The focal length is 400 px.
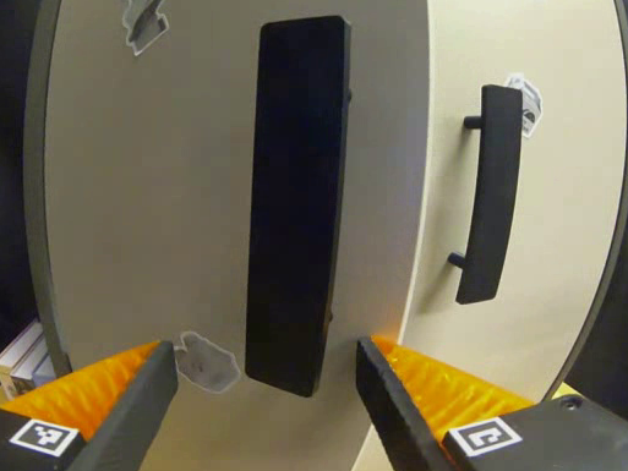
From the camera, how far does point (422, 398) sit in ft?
0.358

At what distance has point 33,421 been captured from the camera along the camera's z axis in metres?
0.072

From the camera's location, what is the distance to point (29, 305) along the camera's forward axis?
0.679 meters

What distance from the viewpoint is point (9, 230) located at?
62.3 cm

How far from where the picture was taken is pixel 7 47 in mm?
521

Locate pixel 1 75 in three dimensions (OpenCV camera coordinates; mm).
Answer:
(-625, -335, 534)

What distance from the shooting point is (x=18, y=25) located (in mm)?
516

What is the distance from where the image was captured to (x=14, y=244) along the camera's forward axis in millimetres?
634

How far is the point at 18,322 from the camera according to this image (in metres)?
0.677

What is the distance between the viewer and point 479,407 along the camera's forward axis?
0.324 feet

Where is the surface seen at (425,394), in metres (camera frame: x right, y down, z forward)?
(0.036, 0.058, 0.111)
